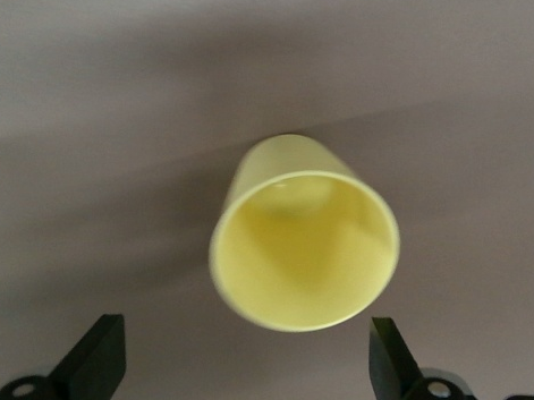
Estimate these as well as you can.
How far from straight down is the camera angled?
26°
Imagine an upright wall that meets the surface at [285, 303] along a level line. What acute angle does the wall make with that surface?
11°
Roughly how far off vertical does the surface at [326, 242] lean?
6°
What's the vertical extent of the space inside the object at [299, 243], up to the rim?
79 millimetres
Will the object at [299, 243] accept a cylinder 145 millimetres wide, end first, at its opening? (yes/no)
No
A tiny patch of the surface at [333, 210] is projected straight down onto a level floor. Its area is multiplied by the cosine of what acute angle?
78°
